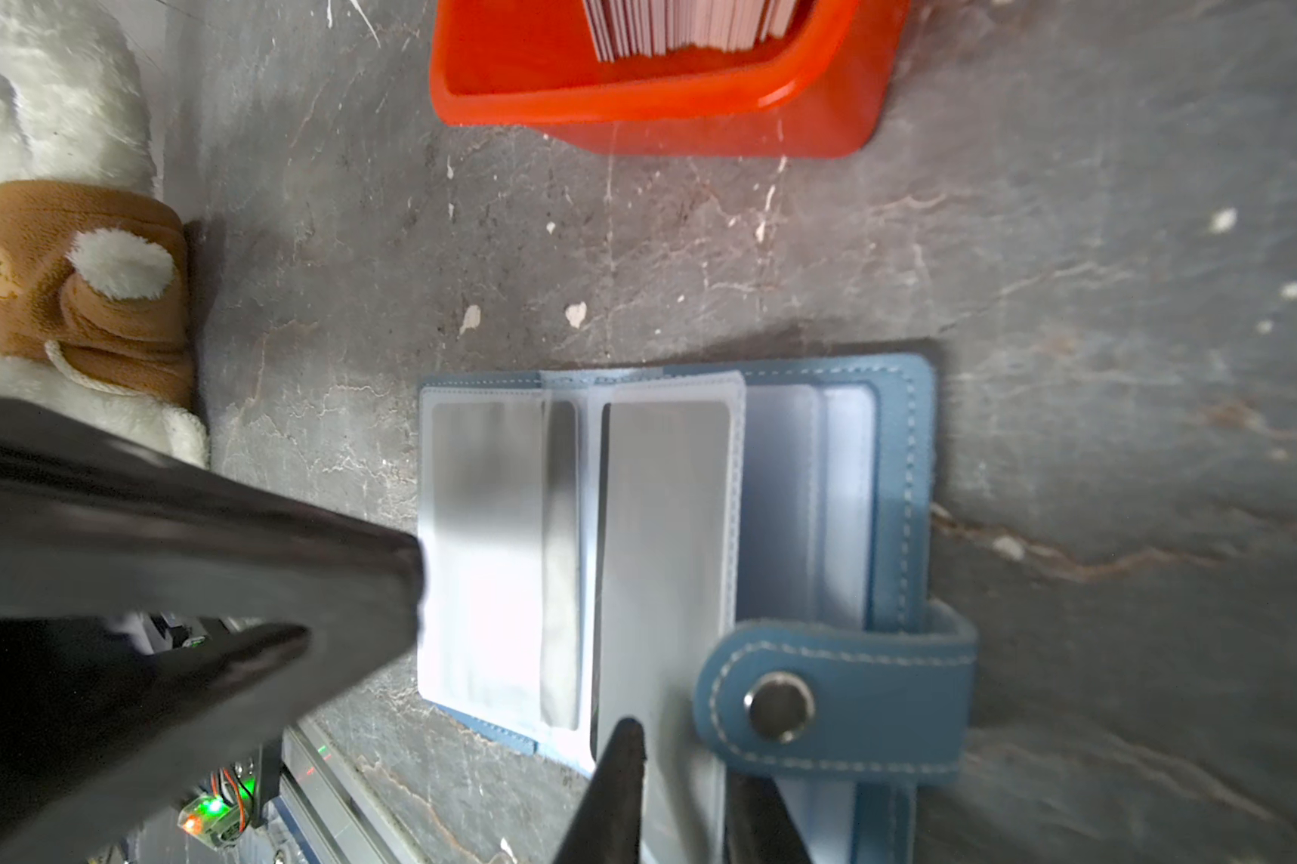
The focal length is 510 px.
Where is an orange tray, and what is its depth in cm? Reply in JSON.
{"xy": [791, 99], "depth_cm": 6.5}
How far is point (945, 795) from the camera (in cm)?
9.2
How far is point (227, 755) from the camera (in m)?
0.081
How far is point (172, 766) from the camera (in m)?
0.078
